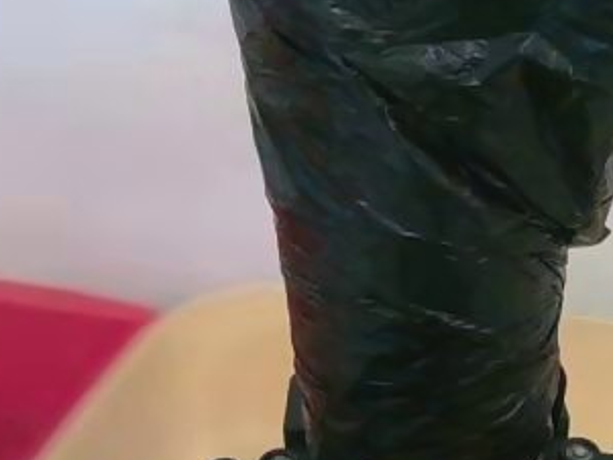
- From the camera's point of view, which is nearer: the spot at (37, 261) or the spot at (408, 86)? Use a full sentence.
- Looking at the spot at (37, 261) and the spot at (408, 86), what sits nearer the lens is the spot at (408, 86).
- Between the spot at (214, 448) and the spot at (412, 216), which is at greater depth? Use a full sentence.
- Looking at the spot at (214, 448) and the spot at (412, 216), the one further back is the spot at (214, 448).
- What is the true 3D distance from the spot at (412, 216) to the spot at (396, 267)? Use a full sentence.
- The distance separating the spot at (412, 216) and the spot at (396, 267) is roughly 0.008 meters.
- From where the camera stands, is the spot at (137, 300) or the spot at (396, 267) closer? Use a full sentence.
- Between the spot at (137, 300) and the spot at (396, 267), the one closer to the camera is the spot at (396, 267).
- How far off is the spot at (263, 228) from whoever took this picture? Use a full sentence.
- The z-distance from the camera to the spot at (263, 228) is 0.426 meters.
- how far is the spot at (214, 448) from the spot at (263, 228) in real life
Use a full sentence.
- The straight-line distance between the spot at (263, 228) and the spot at (214, 448) is 0.118 meters.
